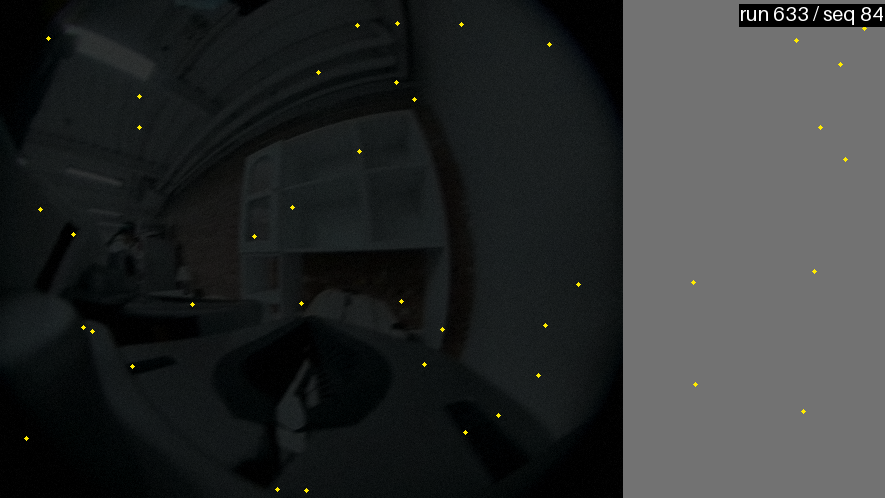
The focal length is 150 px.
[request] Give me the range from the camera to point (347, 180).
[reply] 24.4 inches
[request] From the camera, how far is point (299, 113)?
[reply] 43.9 inches
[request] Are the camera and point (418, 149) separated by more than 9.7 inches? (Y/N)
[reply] Y
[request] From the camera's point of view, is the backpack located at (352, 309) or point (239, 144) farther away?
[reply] point (239, 144)
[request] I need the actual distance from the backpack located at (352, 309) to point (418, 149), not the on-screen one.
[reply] 28.7 inches
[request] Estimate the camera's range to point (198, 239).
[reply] 66.8 inches
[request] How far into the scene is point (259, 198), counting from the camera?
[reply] 30.7 inches
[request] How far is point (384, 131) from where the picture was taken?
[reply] 23.9 inches
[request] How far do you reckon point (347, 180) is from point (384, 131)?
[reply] 14.8 inches
